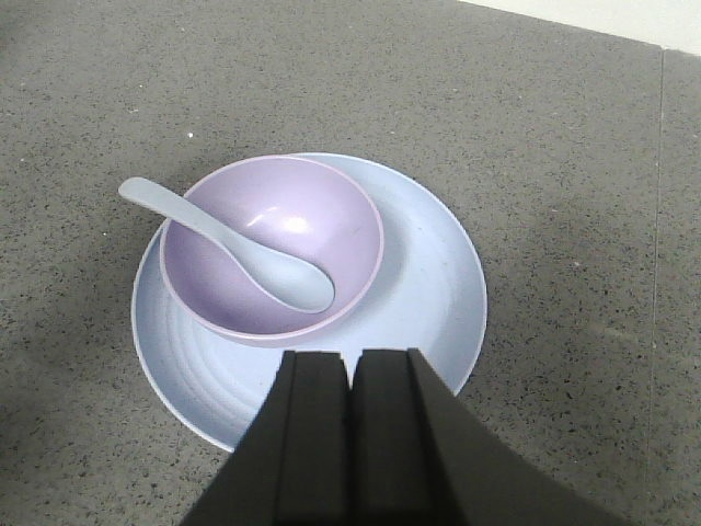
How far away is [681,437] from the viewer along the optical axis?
0.330 m

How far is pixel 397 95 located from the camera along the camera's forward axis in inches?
19.43

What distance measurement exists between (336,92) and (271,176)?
0.159m

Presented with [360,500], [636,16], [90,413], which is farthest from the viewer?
[636,16]

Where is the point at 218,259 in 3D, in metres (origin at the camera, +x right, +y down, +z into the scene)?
(-0.088, 0.010, 0.363)

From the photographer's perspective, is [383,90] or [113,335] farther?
[383,90]

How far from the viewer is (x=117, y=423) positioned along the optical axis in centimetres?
32.2

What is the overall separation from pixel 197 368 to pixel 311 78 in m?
0.292

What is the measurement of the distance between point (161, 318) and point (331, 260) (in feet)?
0.383

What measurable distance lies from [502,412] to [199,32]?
44.3cm

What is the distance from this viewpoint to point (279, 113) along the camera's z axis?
1.560 feet

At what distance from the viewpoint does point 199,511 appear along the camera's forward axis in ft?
0.218

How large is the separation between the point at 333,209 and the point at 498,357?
14.6 centimetres

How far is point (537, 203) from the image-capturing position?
42.8 centimetres

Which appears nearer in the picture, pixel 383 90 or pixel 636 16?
pixel 383 90

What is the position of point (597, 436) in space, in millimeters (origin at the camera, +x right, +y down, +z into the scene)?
(147, 115, 328)

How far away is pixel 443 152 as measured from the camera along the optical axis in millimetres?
455

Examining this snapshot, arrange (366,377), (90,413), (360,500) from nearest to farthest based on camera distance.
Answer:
(360,500) < (366,377) < (90,413)

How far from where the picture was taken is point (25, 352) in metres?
0.344

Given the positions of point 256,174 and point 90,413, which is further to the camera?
point 256,174

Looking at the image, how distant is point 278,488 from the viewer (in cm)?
7.1

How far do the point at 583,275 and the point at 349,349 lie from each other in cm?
17.9

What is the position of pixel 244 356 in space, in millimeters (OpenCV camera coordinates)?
(-66, 70, 340)
